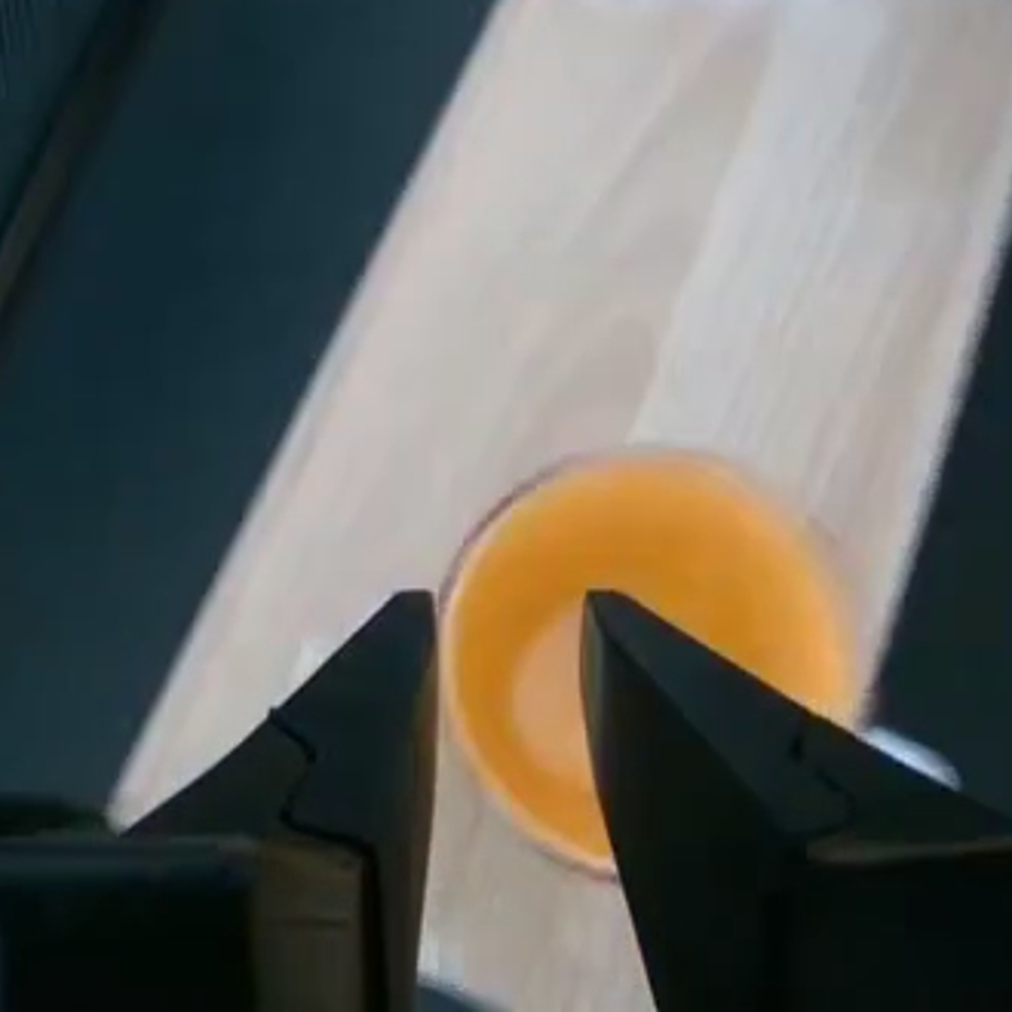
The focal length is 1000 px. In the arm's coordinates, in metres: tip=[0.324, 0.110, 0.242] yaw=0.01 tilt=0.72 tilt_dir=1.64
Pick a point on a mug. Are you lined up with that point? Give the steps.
Mug: at (734, 578)
Where the gripper would land if lowered straight down: (501, 743)
Gap right in the picture ≈ 0.052 m
Gap up in the picture ≈ 0.034 m
Picture right, in the arm's axes = (cos(yaw), sin(yaw)) = (cos(0.01), sin(0.01)) = (1.000, 0.010)
Picture up, in the arm's axes = (-sin(yaw), cos(yaw)) = (-0.010, 1.000)
Move = gap right × picture right + gap up × picture up = 0.052 × (1.000, 0.010) + 0.034 × (-0.010, 1.000) = (0.052, 0.035) m
Goal = tip + move = (0.324, 0.110) + (0.052, 0.035) = (0.376, 0.145) m
Distance to move = √(0.052² + 0.035²) = 0.063 m
Lined up (within 0.02 m)? 0.063 ≥ 0.02, so no
